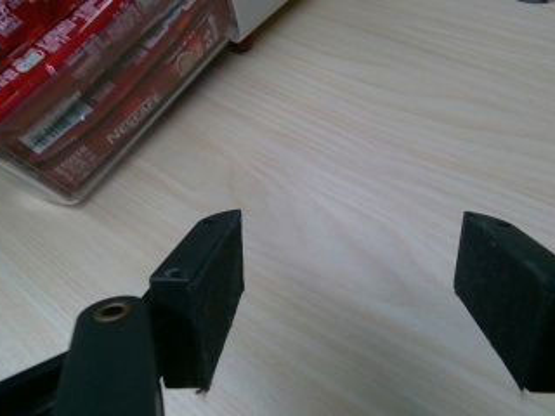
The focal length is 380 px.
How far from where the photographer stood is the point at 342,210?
0.19 meters

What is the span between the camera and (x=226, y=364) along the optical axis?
6.36 inches

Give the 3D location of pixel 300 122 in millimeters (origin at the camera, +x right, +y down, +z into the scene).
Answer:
(15, -52, 229)

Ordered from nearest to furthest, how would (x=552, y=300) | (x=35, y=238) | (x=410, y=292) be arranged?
(x=552, y=300) → (x=410, y=292) → (x=35, y=238)

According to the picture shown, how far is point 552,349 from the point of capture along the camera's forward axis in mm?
66

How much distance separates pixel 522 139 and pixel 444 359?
0.435ft

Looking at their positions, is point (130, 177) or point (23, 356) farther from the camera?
point (130, 177)

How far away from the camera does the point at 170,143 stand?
0.23m

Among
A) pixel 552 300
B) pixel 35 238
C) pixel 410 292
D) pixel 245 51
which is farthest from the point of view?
pixel 245 51

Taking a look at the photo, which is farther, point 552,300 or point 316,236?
point 316,236

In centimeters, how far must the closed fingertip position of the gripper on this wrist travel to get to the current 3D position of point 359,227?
7.8

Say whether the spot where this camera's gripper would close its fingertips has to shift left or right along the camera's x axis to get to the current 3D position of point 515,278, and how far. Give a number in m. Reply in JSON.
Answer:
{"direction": "right", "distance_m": 0.029}

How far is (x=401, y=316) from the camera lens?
0.16 meters

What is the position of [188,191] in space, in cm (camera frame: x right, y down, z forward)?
(-4.8, -0.9, 21.3)

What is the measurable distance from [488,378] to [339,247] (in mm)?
83

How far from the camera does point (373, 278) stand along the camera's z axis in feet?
0.56

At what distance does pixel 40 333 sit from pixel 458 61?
0.925 ft

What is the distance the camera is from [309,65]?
0.26 m

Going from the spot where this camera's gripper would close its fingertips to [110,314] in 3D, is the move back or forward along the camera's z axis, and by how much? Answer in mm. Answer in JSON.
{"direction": "back", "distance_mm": 41}

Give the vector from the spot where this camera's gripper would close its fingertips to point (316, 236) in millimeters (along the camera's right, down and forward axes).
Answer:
(0, 8, 76)

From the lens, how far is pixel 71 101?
187mm

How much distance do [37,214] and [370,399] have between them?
19.7cm

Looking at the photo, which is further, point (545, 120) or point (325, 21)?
point (325, 21)

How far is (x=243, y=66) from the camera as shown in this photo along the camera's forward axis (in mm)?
265

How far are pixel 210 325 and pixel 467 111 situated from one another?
0.20 m

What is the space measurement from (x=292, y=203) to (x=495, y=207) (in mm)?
103

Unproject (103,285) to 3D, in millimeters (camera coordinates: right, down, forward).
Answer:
(-83, 37, 190)
